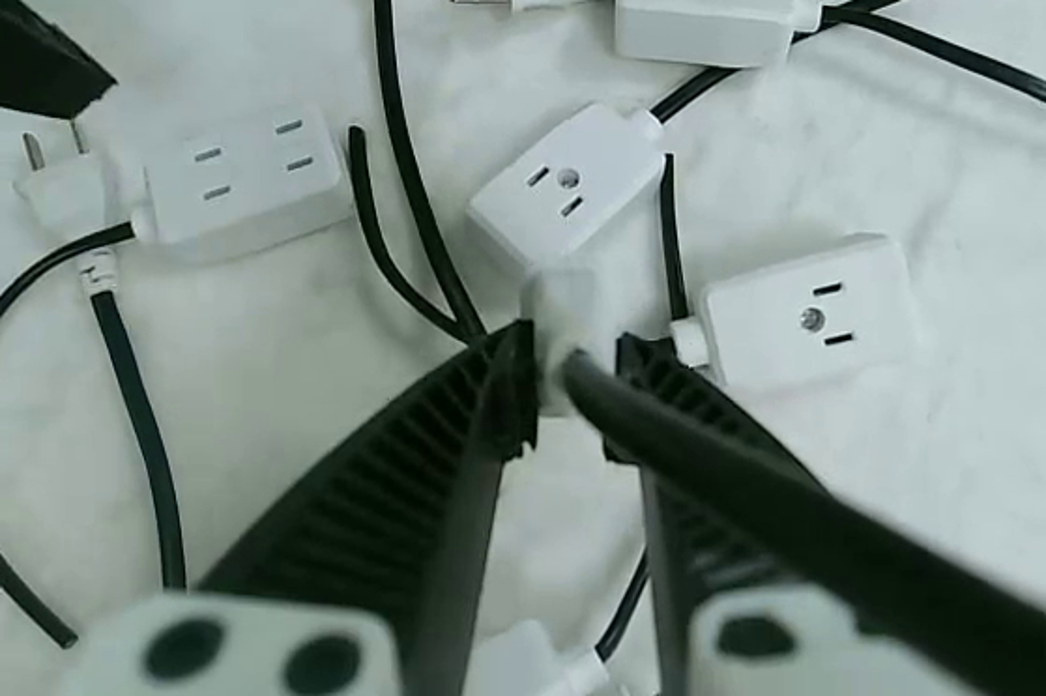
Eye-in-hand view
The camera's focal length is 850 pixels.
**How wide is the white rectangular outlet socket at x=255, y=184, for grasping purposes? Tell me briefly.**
Edge to edge, the white rectangular outlet socket at x=255, y=184 spans 0.037 meters.

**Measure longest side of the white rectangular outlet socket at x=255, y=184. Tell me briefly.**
The length of the white rectangular outlet socket at x=255, y=184 is about 0.054 meters.

